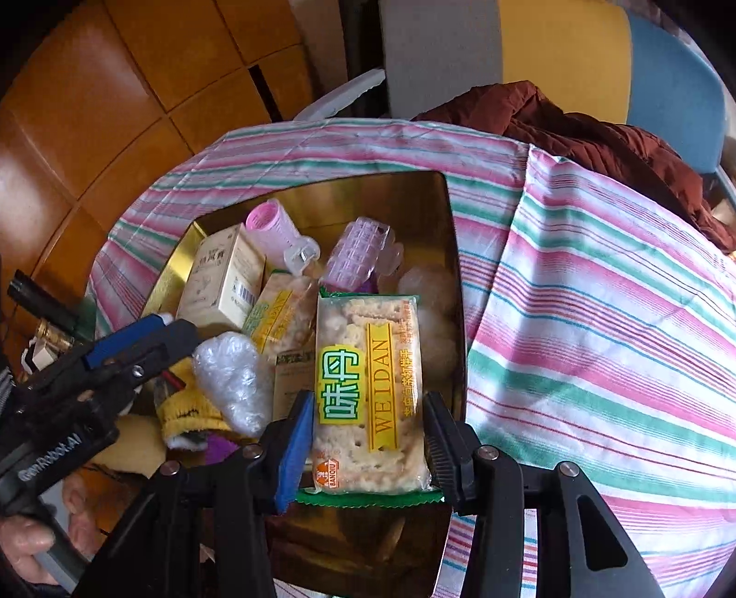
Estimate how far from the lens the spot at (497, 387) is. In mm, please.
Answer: 166
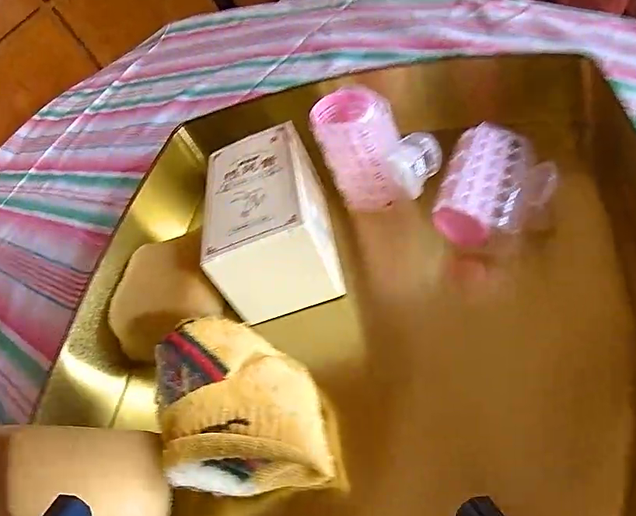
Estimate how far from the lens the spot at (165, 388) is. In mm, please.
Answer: 172
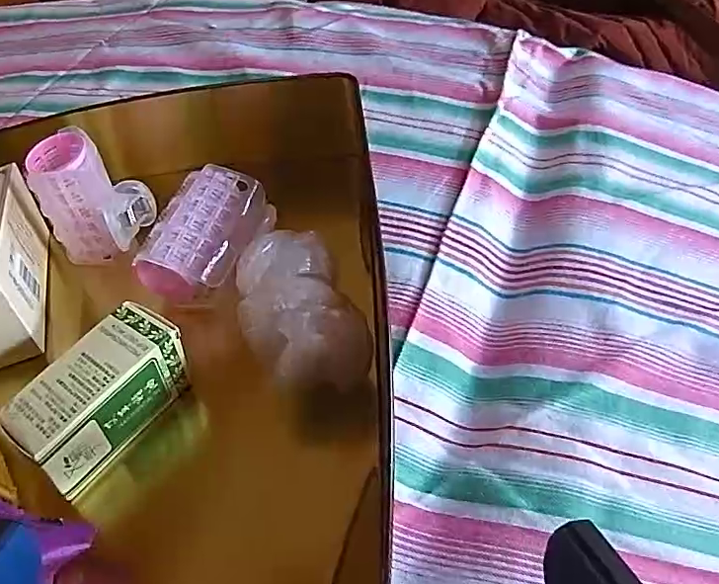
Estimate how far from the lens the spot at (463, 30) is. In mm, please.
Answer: 431
